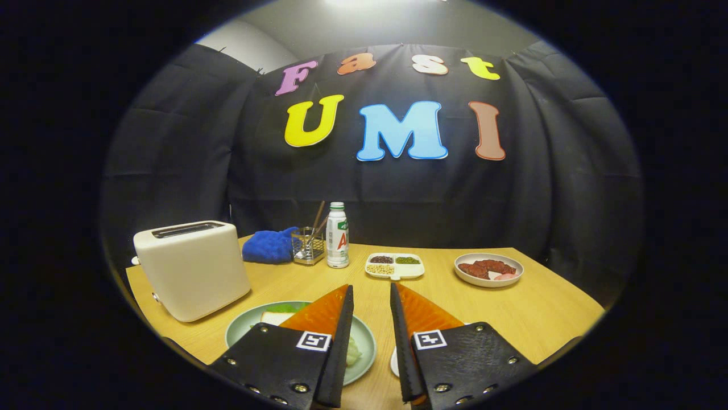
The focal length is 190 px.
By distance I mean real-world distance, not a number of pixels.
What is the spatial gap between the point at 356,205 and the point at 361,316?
0.51 meters

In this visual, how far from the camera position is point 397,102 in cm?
65.0

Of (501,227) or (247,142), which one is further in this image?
(247,142)

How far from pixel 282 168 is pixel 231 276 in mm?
671

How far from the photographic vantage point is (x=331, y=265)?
19.35 inches

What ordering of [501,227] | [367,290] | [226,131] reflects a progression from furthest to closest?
[226,131], [501,227], [367,290]

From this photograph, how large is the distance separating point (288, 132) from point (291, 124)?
54 millimetres

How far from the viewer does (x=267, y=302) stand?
0.28 meters

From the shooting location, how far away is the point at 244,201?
2.813 ft

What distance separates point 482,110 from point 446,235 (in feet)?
2.08

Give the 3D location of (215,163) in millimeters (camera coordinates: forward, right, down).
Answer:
(768, -898, -329)

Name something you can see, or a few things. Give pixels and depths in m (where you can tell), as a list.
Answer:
- blue cloth (269, 246): 0.471 m
- pale green plate (242, 327): 0.167 m
- white bottle (338, 235): 0.483 m
- cream toaster (192, 269)

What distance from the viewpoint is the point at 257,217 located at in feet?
2.78

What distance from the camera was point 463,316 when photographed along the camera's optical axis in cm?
25.6

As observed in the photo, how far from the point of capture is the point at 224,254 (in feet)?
0.78

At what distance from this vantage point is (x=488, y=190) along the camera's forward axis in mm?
624

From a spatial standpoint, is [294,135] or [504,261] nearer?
[504,261]

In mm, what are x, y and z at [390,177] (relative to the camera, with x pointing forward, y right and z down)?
(693, 77, -150)
